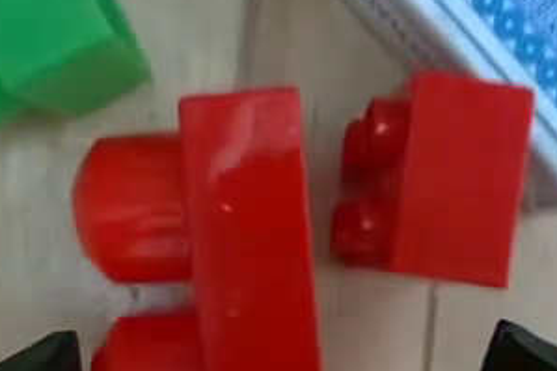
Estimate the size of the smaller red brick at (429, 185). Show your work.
Physical size ≈ 3.1 cm
Opposite edges: (416, 274), (447, 73)
Apparent size = sqrt((447 - 416)^2 + (274 - 73)^2) = 203 px
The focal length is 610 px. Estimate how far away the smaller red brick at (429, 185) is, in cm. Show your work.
Distance from the camera = focal length * physical size / apparent size = 610 * 3.1 / 203 = 9.3 cm
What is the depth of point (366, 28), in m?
0.123
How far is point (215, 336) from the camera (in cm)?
9.2
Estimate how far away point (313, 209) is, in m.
0.123
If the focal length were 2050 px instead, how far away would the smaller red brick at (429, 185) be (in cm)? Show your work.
Distance from the camera = focal length * physical size / apparent size = 2050 * 3.1 / 203 = 31.3 cm
